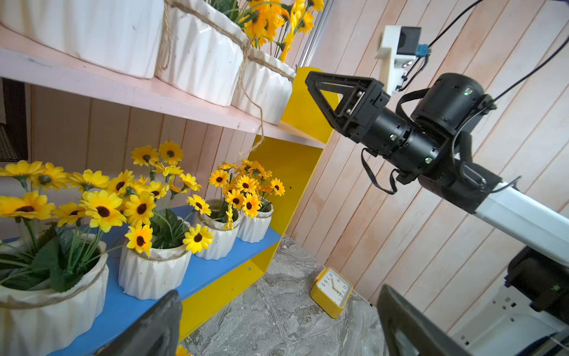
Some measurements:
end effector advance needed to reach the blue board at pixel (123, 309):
0.098 m
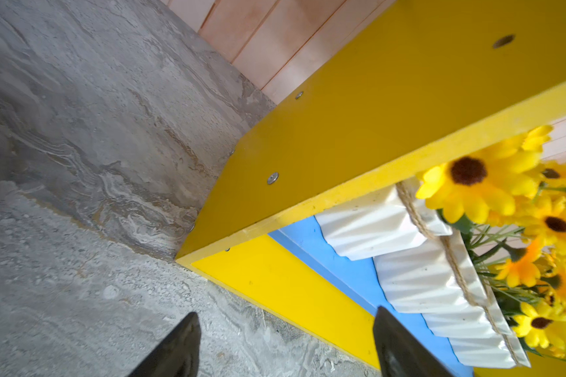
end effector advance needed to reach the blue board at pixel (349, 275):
0.102 m
